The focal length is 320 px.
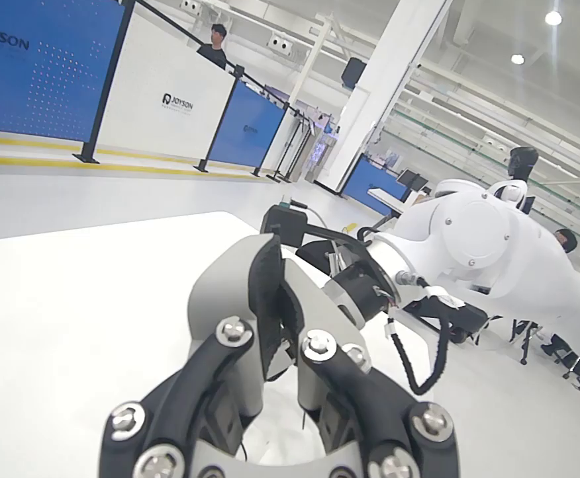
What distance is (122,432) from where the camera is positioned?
0.213ft

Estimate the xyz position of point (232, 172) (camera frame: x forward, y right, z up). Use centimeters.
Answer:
(416.0, -74.2, 86.4)

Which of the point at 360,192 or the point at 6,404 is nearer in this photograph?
the point at 6,404

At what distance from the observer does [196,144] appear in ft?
10.81

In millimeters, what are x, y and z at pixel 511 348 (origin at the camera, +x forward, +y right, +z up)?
(2834, 2018, -995)

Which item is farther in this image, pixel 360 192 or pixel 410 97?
pixel 410 97

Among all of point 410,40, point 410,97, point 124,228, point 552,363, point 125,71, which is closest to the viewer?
point 124,228

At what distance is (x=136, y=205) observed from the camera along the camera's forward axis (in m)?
2.09

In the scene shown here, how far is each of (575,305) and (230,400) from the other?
34.9 centimetres

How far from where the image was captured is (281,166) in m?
5.00

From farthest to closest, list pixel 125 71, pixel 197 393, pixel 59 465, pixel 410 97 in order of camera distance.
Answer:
1. pixel 410 97
2. pixel 125 71
3. pixel 59 465
4. pixel 197 393

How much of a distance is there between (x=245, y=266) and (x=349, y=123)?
14.663 ft

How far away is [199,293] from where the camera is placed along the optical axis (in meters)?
0.10

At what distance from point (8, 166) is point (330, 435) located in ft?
7.75

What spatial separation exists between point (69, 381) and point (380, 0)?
6.14 m

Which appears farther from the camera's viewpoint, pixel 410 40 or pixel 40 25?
pixel 410 40

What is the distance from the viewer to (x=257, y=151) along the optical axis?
4.33 m

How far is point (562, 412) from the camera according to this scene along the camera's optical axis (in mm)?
2137

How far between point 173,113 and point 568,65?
191.56 inches

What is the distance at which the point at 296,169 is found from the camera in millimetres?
5060

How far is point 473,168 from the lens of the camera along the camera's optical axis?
211.07 inches

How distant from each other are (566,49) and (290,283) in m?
5.58

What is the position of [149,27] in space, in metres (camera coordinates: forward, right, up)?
(2.155, -0.964, 1.453)
